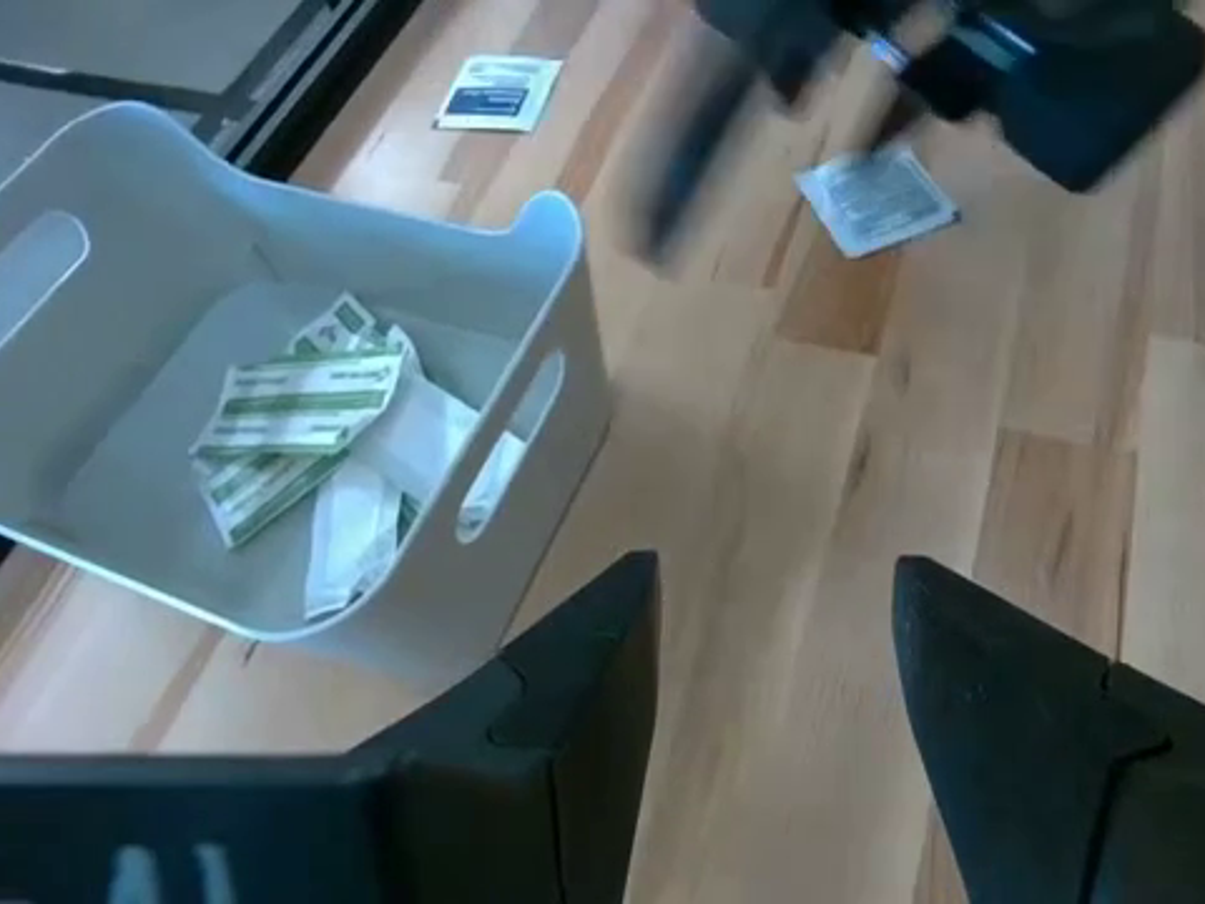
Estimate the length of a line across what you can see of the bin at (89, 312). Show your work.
Actual size ~ 14.5 cm
Edges: (183, 609), (302, 191)
Size in the image = sqrt((302 - 183)**2 + (609 - 191)**2) = 435 px
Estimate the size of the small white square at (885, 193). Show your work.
Actual size ~ 4.8 cm
Edges: (822, 217), (931, 177)
Size in the image = sqrt((931 - 822)**2 + (217 - 177)**2) = 116 px
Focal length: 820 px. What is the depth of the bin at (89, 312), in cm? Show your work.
Distance from the camera = focal length * actual size / size in the image = 820 * 14.5 / 435 = 27.3 cm
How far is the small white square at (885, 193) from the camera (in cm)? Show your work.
Distance from the camera = focal length * actual size / size in the image = 820 * 4.8 / 116 = 33.9 cm
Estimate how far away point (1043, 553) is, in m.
0.247
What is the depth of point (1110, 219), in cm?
30.7
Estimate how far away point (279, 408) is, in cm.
28.3
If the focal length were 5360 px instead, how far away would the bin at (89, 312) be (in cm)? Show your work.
Distance from the camera = focal length * actual size / size in the image = 5360 * 14.5 / 435 = 178.7 cm
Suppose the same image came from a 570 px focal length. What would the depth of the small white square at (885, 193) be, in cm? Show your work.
Distance from the camera = focal length * actual size / size in the image = 570 * 4.8 / 116 = 23.6 cm
